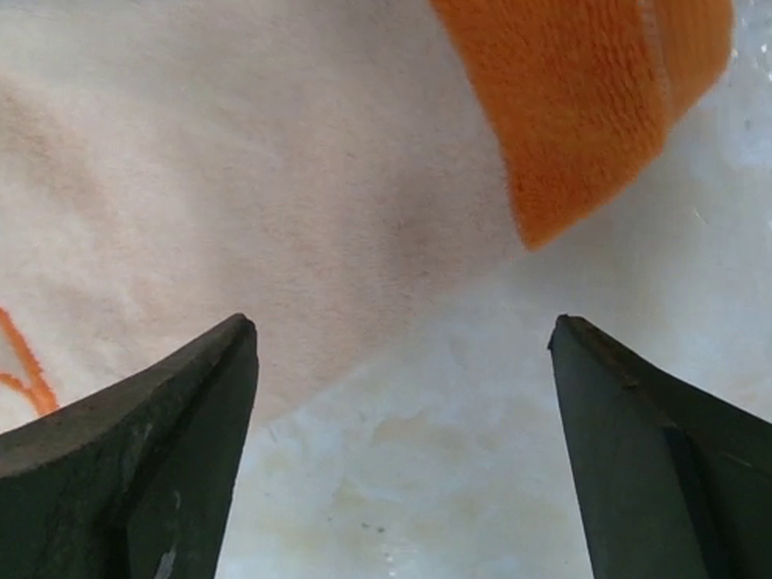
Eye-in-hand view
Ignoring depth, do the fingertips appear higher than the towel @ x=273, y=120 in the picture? Nope.
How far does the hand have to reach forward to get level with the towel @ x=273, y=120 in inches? ~2.3 in.
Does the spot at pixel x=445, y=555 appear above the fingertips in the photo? Nope.
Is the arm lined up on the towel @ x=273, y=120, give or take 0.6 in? Nope.
